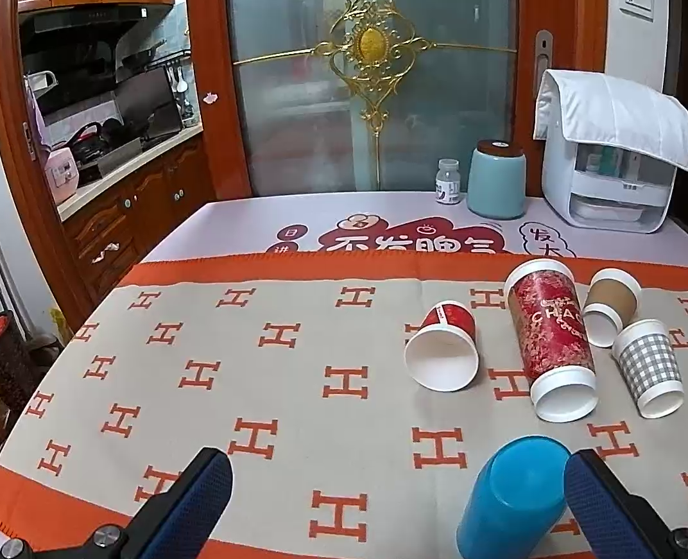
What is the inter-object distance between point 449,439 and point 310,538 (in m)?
0.143

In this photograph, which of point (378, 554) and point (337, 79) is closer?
point (378, 554)

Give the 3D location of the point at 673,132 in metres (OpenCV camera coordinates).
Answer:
(0.548, -0.288, 0.473)

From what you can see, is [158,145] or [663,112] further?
[158,145]

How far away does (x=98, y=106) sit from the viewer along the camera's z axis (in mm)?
1797

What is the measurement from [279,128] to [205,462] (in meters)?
0.823

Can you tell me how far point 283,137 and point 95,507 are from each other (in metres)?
0.765

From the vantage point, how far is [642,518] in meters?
0.058

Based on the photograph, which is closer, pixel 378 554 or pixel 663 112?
pixel 378 554

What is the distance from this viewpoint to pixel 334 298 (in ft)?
1.635

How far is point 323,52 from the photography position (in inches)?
28.02

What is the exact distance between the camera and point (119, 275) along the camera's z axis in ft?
4.743

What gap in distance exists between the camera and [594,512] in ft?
0.247

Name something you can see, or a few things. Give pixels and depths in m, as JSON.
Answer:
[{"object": "small white bottle", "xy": [447, 182], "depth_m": 0.708}, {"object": "small red cup", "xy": [442, 346], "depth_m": 0.337}, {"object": "tall red cup", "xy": [553, 339], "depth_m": 0.306}, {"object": "grey checked cup", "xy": [649, 367], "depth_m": 0.277}, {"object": "teal canister", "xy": [497, 179], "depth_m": 0.625}, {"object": "brown cup", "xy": [609, 306], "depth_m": 0.355}]

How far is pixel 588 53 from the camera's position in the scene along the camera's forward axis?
1.889 ft

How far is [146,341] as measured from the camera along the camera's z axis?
0.470 meters

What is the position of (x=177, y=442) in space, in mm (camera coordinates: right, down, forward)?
(-164, 148, 331)

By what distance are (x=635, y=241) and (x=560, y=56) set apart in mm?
392
